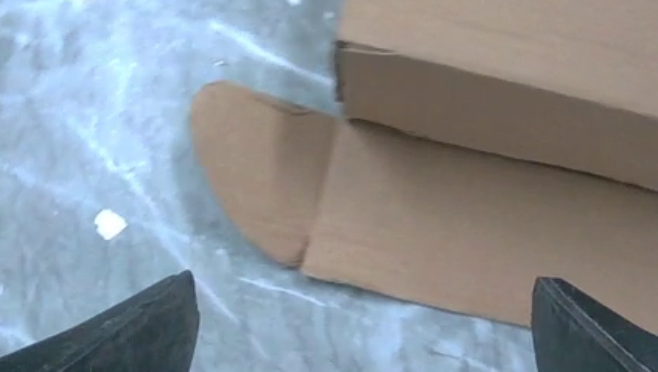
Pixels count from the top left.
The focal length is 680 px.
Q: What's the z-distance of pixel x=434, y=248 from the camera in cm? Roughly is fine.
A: 24
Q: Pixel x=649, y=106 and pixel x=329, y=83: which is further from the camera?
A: pixel x=329, y=83
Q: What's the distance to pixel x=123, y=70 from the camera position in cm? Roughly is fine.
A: 25
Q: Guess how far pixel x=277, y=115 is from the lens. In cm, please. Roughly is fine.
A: 25
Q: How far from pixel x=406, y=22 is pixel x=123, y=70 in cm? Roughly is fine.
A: 12
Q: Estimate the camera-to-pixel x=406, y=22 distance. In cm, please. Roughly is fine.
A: 18
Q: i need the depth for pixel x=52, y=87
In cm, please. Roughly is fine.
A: 25
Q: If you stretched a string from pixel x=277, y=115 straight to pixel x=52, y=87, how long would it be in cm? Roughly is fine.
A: 8
